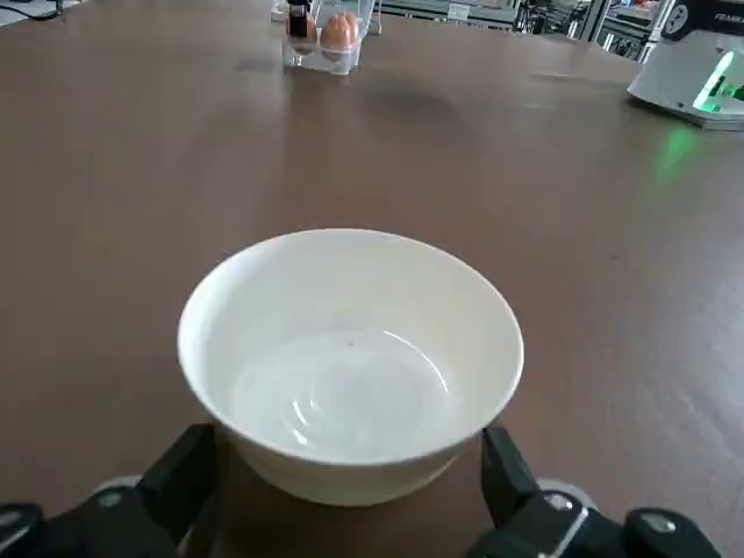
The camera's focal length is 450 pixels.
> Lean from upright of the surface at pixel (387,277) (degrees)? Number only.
23
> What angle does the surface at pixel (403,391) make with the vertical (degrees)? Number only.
80
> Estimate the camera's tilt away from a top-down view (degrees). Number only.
53
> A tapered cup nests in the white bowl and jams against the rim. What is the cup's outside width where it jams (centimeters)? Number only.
10.4
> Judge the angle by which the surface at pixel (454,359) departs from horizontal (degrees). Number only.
69
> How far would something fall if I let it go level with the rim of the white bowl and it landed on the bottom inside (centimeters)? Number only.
4.2
